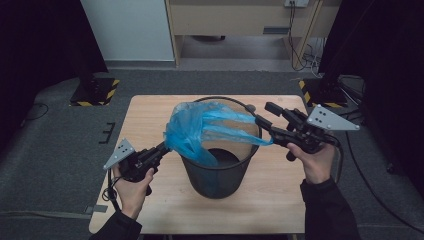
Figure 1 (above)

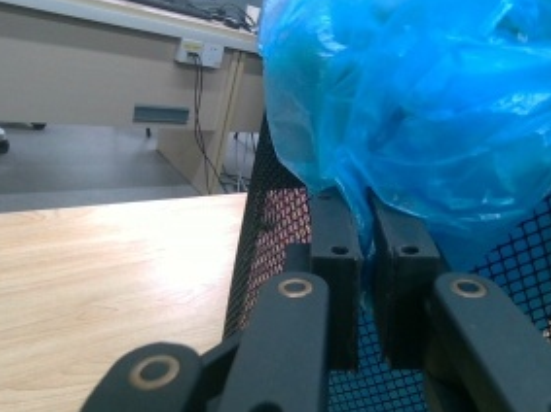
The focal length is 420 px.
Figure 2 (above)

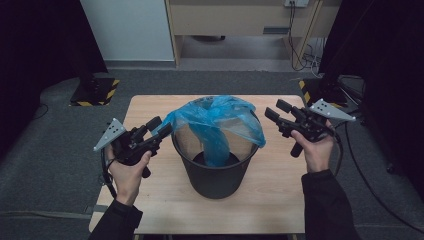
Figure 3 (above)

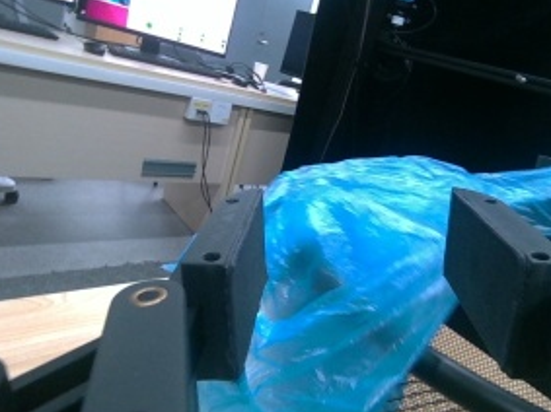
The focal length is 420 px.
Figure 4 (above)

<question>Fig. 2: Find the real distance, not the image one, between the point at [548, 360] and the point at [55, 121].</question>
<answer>Looks like 1.60 meters.</answer>
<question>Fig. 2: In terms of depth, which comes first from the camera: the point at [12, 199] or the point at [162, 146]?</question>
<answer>I'd say the point at [12, 199].</answer>
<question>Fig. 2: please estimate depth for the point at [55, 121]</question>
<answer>The point at [55, 121] sits about 1.44 meters away.</answer>
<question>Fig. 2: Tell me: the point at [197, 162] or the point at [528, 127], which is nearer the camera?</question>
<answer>The nearer one is the point at [528, 127].</answer>
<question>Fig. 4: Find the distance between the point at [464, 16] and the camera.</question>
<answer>Looks like 1.29 meters.</answer>
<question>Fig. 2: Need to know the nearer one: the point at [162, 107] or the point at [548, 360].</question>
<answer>Going with the point at [548, 360].</answer>
